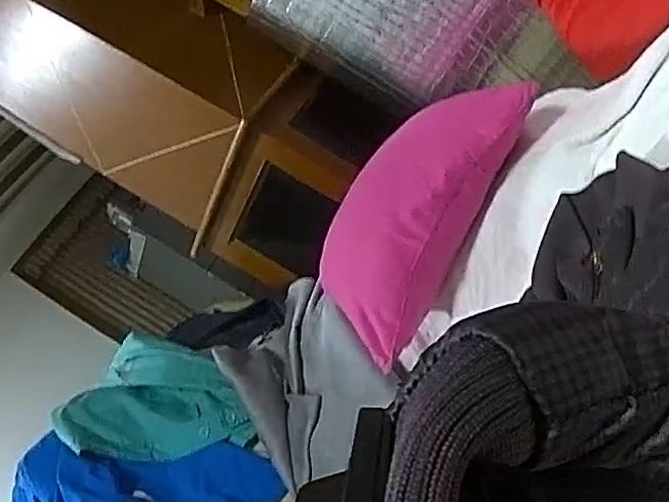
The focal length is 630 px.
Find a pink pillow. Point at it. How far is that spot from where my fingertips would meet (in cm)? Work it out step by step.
Where the fingertips would meet: at (412, 434), depth ≈ 12.9 cm
Pink pillow: at (414, 201), depth ≈ 75.8 cm
Forward = object depth - fingertip depth = 75.8 - 12.9 = 62.9 cm
Right of the fingertips ≈ 0.6 cm
Down from the fingertips ≈ -10.8 cm
Distance = sqrt(forward^2 + right^2 + down^2) = sqrt(62.9^2 + 0.6^2 + (-10.8)^2) = 63.8 cm
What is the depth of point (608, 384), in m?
0.108
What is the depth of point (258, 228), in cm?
132.1
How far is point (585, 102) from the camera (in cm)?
77.6
